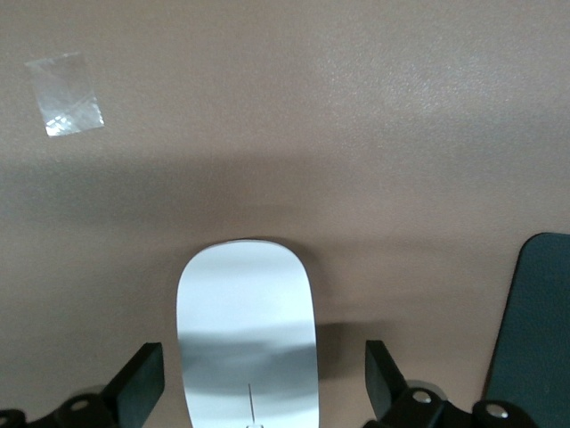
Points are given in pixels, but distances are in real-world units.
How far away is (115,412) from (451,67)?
180 millimetres

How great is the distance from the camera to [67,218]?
15.1 centimetres

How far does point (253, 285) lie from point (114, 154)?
3.20 inches

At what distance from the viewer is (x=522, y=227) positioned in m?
0.16

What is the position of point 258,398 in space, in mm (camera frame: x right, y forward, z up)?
(-13, 152, -80)

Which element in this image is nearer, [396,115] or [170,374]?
[396,115]

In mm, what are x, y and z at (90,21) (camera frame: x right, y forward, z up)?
(-78, 136, 78)

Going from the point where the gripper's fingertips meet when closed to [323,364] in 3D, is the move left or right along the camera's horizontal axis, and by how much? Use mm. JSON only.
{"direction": "right", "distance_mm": 28}

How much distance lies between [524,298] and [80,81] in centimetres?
22.1

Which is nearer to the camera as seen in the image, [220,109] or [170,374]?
[220,109]

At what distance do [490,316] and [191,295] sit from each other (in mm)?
141

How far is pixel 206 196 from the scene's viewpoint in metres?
0.15

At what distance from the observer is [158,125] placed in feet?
0.47

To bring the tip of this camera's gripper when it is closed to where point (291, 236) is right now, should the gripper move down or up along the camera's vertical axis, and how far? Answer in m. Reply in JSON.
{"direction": "up", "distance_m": 0.054}

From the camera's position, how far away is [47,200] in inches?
5.88

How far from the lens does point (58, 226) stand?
15.2 centimetres

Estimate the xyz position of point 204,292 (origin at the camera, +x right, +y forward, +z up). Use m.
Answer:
(-0.035, 0.146, -0.032)

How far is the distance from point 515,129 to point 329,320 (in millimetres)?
118

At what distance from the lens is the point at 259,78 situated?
142 mm

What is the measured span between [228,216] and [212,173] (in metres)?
0.02

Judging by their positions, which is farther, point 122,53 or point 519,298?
point 519,298

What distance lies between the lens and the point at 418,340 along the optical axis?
0.17 meters

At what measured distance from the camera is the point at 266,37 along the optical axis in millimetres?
139

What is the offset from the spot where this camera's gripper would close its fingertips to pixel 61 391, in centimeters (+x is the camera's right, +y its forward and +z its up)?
(-10.1, 0.4, -2.3)

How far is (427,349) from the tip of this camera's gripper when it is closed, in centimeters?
7.9
